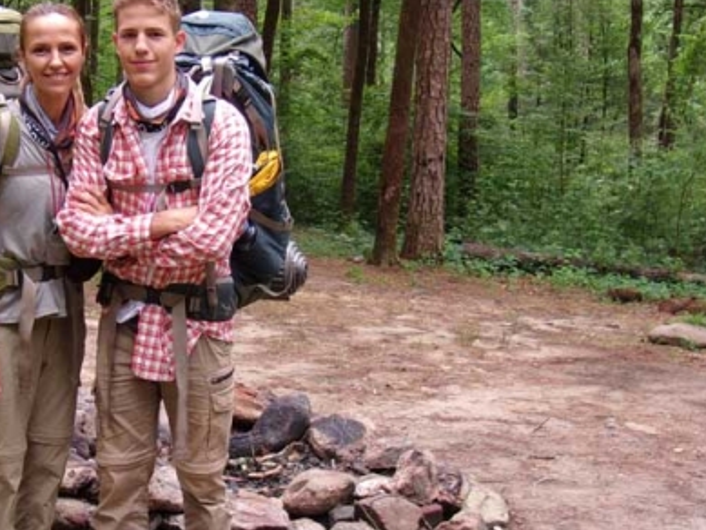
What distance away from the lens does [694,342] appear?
394 inches

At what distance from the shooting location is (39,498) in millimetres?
3502

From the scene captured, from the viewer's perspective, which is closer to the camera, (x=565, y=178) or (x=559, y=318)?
(x=559, y=318)

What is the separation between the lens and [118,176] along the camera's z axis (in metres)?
3.27

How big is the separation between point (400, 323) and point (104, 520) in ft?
23.2

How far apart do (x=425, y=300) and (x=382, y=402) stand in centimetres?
494

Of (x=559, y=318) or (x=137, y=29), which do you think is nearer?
(x=137, y=29)

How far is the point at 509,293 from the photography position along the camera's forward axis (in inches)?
520

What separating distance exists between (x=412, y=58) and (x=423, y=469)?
385 inches

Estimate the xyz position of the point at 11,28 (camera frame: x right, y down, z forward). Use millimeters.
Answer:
(-1094, -761, 3339)

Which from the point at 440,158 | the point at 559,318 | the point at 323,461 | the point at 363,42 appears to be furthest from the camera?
the point at 363,42

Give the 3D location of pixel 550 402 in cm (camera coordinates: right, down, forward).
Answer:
(137, 96, 763)

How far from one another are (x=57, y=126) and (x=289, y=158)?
1695cm

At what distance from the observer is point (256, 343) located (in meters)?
8.96

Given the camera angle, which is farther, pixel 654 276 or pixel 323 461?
pixel 654 276

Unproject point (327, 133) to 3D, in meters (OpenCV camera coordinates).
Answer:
(-0.54, -2.67, 21.75)

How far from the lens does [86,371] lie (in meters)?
7.40

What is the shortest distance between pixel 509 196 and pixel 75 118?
1622 cm

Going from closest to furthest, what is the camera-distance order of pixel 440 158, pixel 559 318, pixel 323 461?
pixel 323 461
pixel 559 318
pixel 440 158

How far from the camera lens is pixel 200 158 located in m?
3.27

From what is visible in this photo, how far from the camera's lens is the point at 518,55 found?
32.5 m

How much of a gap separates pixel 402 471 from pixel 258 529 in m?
0.86

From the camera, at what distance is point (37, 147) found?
335cm
